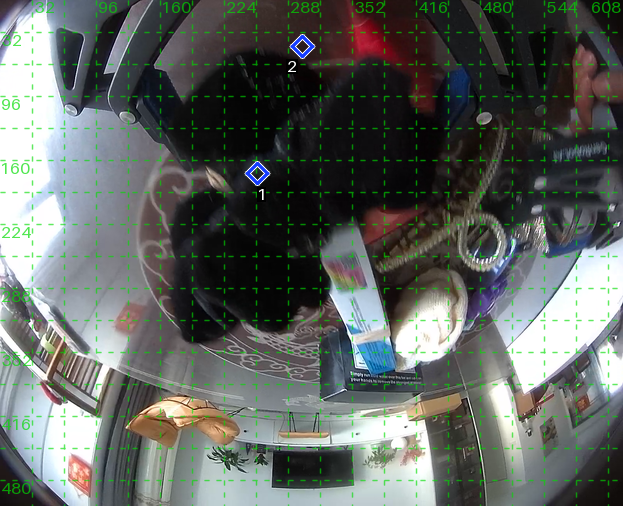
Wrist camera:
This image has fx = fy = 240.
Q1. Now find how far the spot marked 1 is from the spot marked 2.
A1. ~0.071 m

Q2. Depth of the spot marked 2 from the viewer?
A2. ~0.080 m

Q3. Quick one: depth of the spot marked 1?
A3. ~0.060 m

